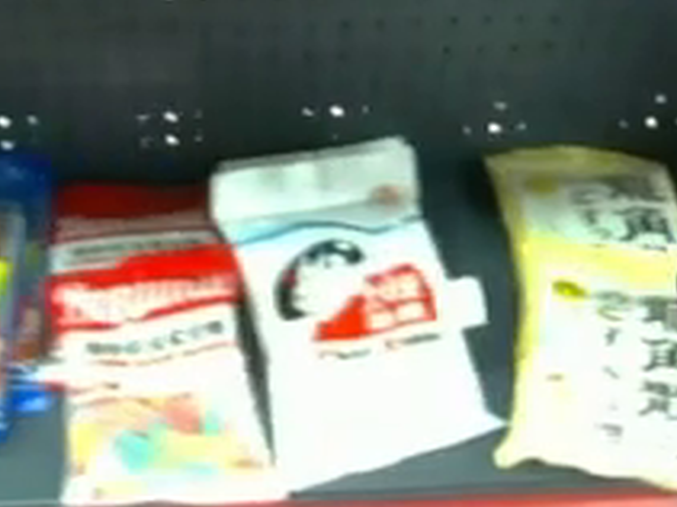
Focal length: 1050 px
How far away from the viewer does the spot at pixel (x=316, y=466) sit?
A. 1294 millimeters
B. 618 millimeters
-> B. 618 millimeters
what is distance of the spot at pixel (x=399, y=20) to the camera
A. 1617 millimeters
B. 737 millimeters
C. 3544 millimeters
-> B. 737 millimeters
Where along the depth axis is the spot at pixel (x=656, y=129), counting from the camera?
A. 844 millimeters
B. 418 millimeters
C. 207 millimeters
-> A. 844 millimeters
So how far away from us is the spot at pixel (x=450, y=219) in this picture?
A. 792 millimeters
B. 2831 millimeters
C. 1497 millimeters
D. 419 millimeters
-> A. 792 millimeters
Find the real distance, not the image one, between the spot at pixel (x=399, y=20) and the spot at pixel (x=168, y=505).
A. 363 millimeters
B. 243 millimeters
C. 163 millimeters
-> A. 363 millimeters
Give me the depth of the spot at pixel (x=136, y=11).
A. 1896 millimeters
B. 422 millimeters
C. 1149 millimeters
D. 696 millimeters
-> D. 696 millimeters
